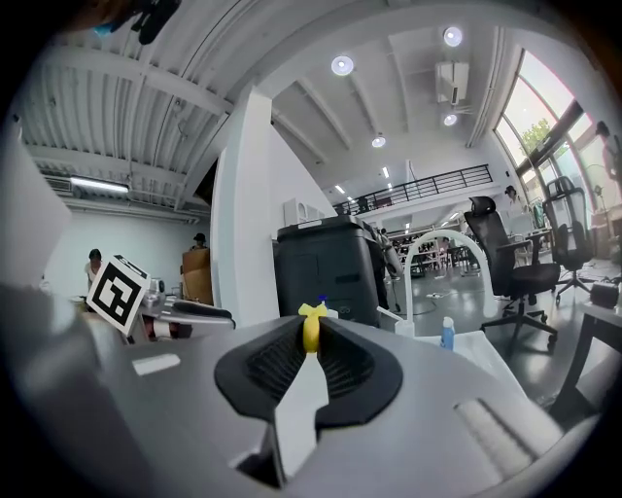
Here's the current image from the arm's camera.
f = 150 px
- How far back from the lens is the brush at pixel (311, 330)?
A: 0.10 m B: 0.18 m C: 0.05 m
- A
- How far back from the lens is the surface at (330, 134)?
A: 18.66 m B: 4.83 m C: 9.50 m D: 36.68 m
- B
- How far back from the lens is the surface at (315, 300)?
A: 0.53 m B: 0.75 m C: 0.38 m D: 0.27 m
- B
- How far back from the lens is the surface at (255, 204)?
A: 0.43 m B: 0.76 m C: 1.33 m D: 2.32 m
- B
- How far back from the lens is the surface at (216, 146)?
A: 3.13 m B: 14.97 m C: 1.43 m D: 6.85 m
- C
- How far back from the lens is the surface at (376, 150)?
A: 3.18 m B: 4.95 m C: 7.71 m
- B
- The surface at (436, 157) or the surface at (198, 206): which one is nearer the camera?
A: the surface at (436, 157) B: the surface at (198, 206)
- B
